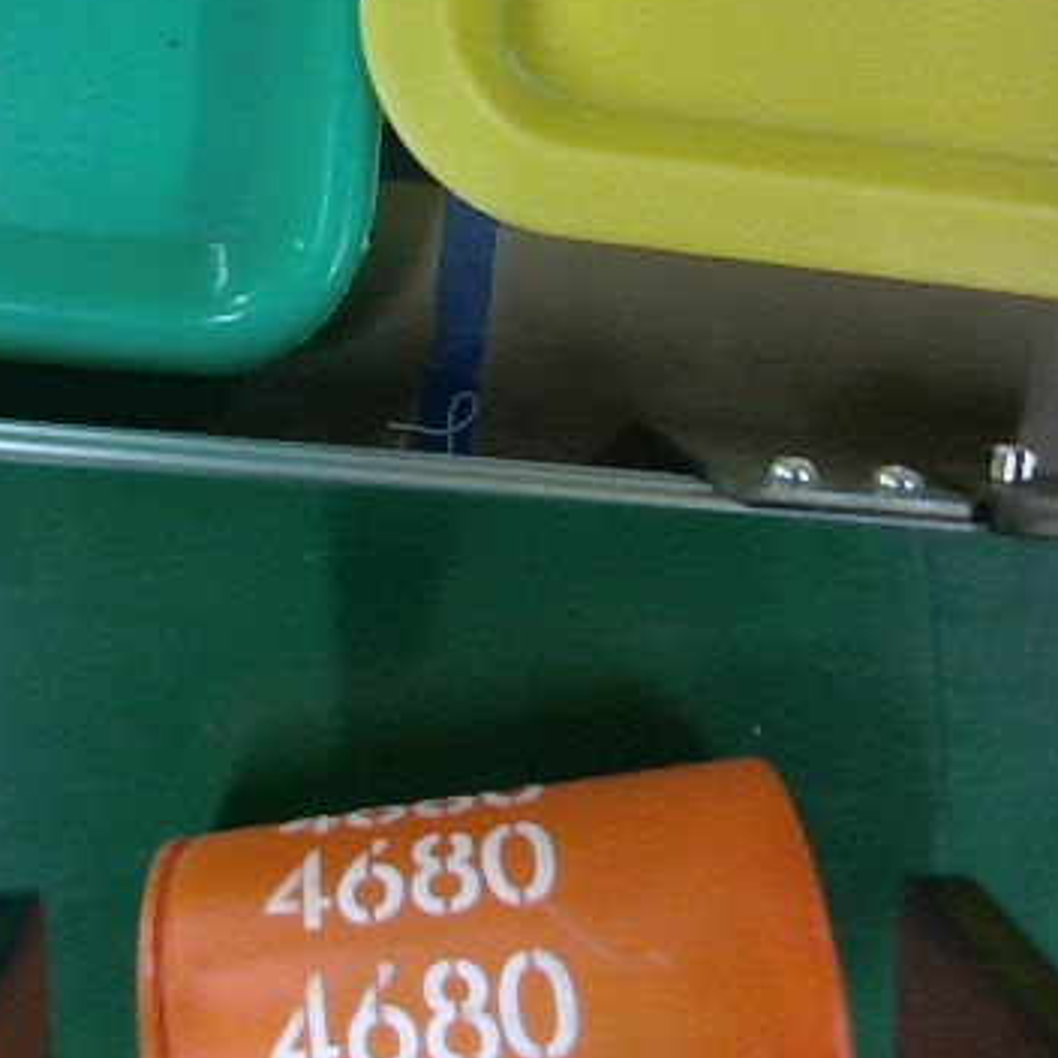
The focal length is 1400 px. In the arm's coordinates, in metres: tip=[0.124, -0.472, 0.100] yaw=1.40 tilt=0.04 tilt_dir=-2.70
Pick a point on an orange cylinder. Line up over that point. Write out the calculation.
Orange cylinder: at (596, 954)
Where the gripper would land: (460, 915)
Error right in the image: about 0.013 m
Error up in the image: about 0.001 m
Image right, in the arm's axes = (cos(yaw), sin(yaw)) = (cos(1.40), sin(1.40)) = (0.170, 0.985)
Image up, in the arm's axes = (-sin(yaw), cos(yaw)) = (-0.985, 0.170)
Move = error right * image right + error up * image up = 0.013 * (0.170, 0.985) + 0.001 * (-0.985, 0.170) = (0.001, 0.013) m
Target = tip + move = (0.124, -0.472) + (0.001, 0.013) = (0.125, -0.459) m
Distance to move = sqrt(0.001^2 + 0.013^2) = 0.013 m
Already lined up (within 0.02 m)? 0.013 < 0.02, so yes
